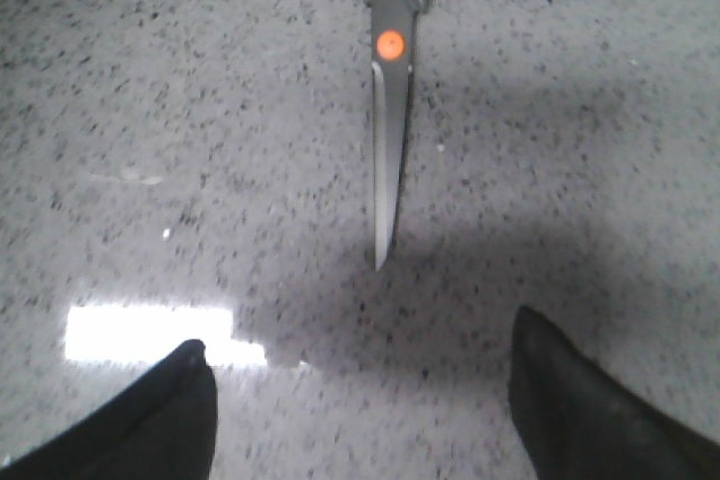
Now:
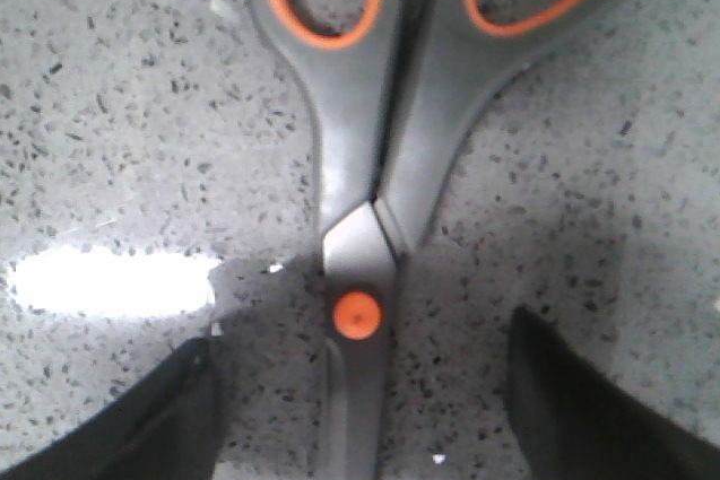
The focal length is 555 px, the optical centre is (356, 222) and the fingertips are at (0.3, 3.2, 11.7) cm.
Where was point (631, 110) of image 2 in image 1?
out of view
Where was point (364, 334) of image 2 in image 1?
[394, 56]
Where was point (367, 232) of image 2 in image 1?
out of view
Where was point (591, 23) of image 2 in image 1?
out of view
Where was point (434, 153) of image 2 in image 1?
out of view
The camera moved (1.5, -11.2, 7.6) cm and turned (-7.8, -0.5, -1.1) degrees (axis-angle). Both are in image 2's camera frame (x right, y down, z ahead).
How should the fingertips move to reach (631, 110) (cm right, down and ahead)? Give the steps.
Match in image 1: out of view, so can't triangulate
Depth by eye ≈ 11.9 cm
Right of the camera = (x − centre x) × depth / focal length = (631 − 356) × 11.9 / 555 = 5.9 cm
Down from the camera = (y − centre y) × depth / focal length = (110 − 222) × 11.9 / 555 = -2.4 cm
From the fingertips = (right, down, depth) − fingertips = (5.9, -2.4, 11.9) − (0.3, 3.2, 11.7) = (5.6, -5.6, 0.2) cm
Between the fingers? no
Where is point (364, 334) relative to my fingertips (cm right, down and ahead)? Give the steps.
Match in image 1: (394, 56)
Lens distortion: small
Without the rotation = (394, 56) rotated by (7.8, 0.5, 1.1) degrees = (405, -30)
Parallax in y = -30 − 334 = -364 px
Pixels from centre = -30 − 222 = -252 px
Depth = (focal length × move down − pixels from centre × move ahead) / parallax = (555 × (-11.2) − (-252) × 7.6) / (-364) = (-6216 − (-1915.2)) / (-364) = -4300.8 / (-364) = 11.8 cm
Right of the camera = (x − centre x) × depth / focal length = (364 − 356) × 11.8 / 555 = 0.2 cm
Down from the camera = (y − centre y) × depth / focal length = (334 − 222) × 11.8 / 555 = 2.4 cm
From the fingertips = (right, down, depth) − fingertips = (0.2, 2.4, 11.8) − (0.3, 3.2, 11.7) = (-0.1, -0.8, 0.1) cm
Between the fingers? yes
